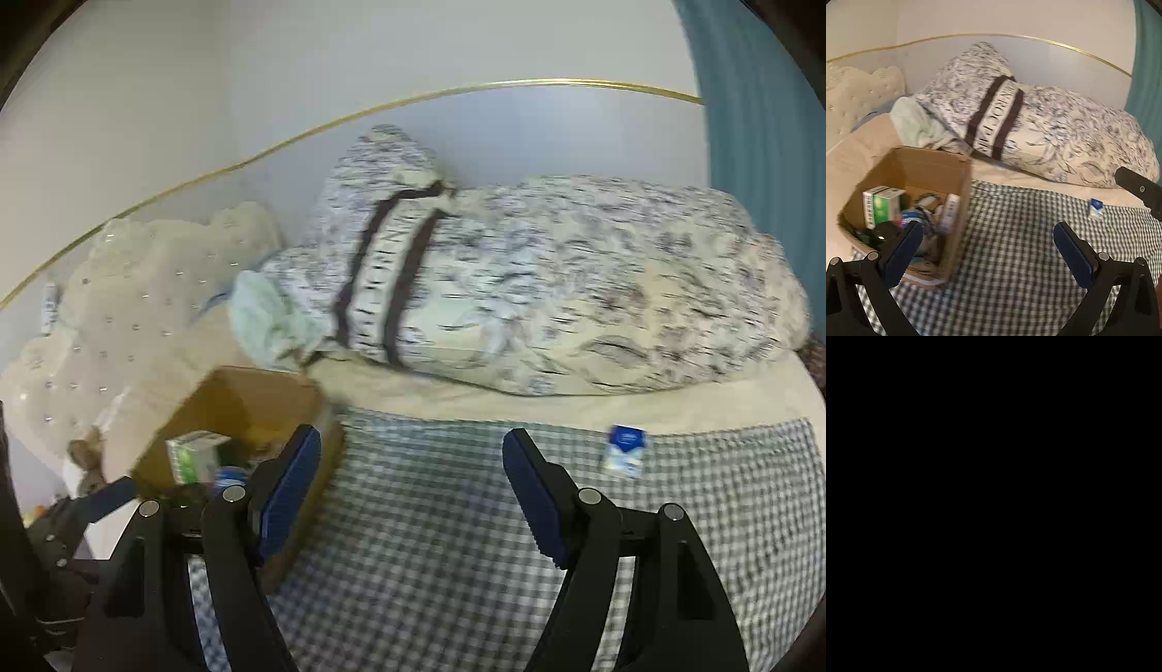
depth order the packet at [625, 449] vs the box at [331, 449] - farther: the box
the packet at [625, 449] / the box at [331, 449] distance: 0.413m
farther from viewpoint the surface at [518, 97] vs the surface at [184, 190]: the surface at [184, 190]
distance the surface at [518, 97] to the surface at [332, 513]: 1.234m
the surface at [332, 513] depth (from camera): 0.390m
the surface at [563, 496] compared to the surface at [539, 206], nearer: the surface at [563, 496]
